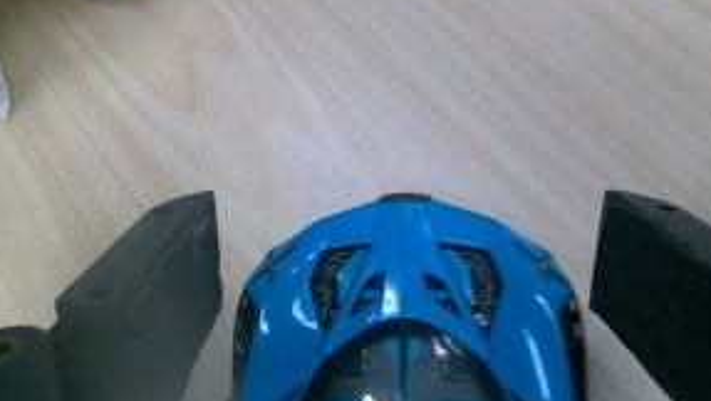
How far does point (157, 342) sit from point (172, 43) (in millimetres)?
126

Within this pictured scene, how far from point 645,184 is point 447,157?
5.0cm

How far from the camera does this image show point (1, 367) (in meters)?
0.060

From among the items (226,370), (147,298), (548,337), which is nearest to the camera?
(147,298)

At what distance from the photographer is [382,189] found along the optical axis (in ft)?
0.465

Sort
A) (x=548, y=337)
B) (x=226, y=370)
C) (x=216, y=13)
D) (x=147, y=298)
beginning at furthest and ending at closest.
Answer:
(x=216, y=13) > (x=226, y=370) > (x=548, y=337) > (x=147, y=298)

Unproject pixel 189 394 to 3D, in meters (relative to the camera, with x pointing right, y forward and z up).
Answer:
(-0.038, 0.126, -0.045)

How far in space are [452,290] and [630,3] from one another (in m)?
0.112

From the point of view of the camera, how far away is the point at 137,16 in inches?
7.09

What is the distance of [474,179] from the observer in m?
0.140

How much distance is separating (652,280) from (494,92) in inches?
3.26

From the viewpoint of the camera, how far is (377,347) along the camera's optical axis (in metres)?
0.098

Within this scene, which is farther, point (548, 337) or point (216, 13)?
point (216, 13)

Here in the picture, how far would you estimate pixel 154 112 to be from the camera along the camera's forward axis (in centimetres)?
16.2

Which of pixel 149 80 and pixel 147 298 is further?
pixel 149 80

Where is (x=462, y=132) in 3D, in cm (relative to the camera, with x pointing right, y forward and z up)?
(2.9, 14.6, 1.9)

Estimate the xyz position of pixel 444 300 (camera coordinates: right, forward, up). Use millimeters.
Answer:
(17, 103, -19)

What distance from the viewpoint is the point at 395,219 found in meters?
0.099

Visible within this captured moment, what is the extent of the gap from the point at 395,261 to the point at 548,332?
3.2cm

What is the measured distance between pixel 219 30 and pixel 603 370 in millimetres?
145

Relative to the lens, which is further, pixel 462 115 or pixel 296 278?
pixel 462 115

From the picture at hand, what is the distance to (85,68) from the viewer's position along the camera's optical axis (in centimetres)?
17.3

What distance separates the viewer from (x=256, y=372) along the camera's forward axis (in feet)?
0.318
